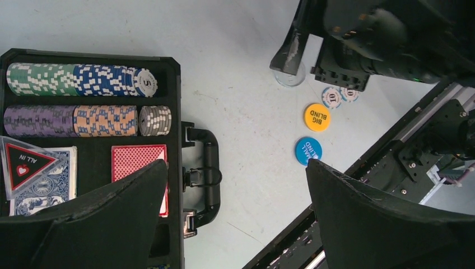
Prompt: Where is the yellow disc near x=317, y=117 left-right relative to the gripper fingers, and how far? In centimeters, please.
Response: My estimate is 14.2 centimeters to the right.

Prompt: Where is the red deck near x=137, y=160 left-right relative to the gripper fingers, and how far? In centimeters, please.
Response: My estimate is 12.6 centimeters to the left.

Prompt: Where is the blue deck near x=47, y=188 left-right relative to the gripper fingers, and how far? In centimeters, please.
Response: My estimate is 22.1 centimeters to the left.

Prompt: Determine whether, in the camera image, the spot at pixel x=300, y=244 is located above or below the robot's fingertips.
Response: In the camera image, the spot at pixel x=300, y=244 is below the robot's fingertips.

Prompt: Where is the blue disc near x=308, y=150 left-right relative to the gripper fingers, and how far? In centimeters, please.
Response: My estimate is 12.3 centimeters to the right.

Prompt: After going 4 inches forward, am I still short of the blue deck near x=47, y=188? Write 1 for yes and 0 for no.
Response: 0

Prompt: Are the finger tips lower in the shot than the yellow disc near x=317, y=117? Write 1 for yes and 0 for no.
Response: 1.

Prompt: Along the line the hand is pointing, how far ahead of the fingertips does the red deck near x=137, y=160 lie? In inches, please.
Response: 3.4 inches from the fingertips.

